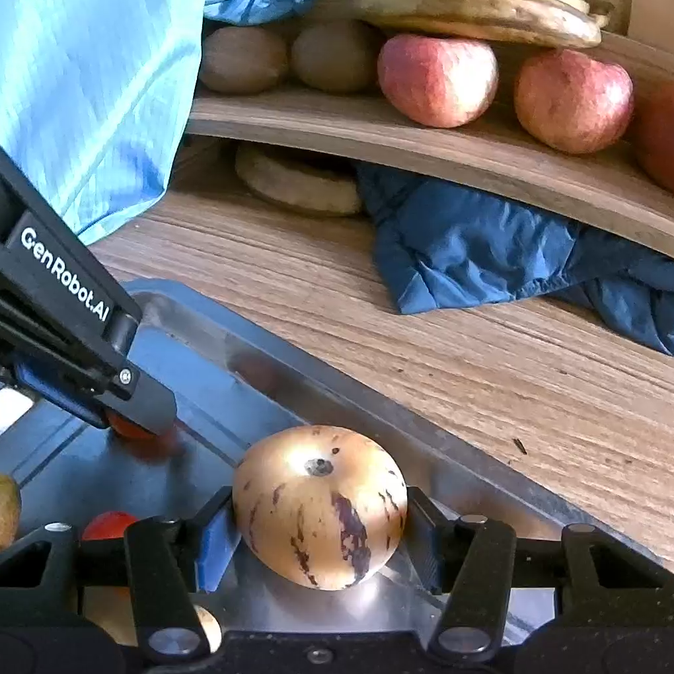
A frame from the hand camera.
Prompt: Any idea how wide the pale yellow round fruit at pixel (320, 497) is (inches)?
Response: Approximately 1.8 in.

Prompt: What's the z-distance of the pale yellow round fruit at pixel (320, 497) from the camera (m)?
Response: Approximately 0.117 m.

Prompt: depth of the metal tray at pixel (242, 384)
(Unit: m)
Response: Approximately 0.212 m.

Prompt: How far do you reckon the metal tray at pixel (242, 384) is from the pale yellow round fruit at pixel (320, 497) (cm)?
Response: Approximately 10.4 cm.

